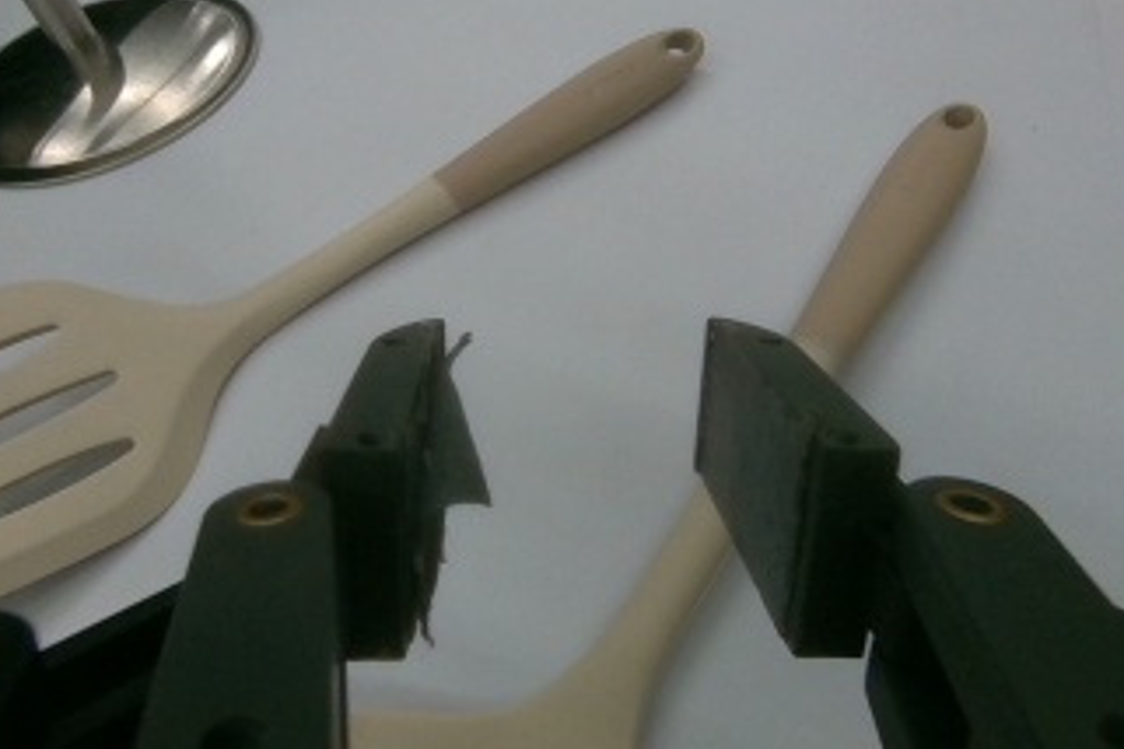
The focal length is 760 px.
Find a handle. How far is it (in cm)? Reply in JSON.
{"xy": [639, 75], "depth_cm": 27.3}
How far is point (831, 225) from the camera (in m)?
0.23
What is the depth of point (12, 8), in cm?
40.2
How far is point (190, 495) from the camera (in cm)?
20.8
